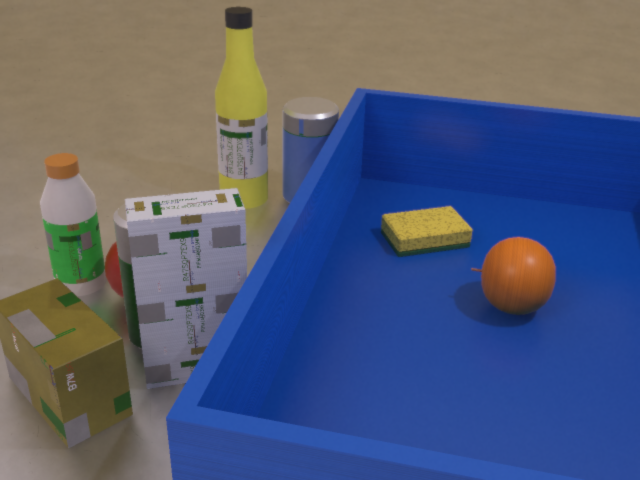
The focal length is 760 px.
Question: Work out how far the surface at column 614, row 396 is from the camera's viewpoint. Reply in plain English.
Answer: The camera is 0.653 m from the surface at column 614, row 396.

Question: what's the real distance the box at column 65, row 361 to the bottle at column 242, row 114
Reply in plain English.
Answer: Estimated: 0.399 m.

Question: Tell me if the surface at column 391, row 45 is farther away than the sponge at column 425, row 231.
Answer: yes

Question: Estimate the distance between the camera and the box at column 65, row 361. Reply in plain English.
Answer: It's 0.557 m away.

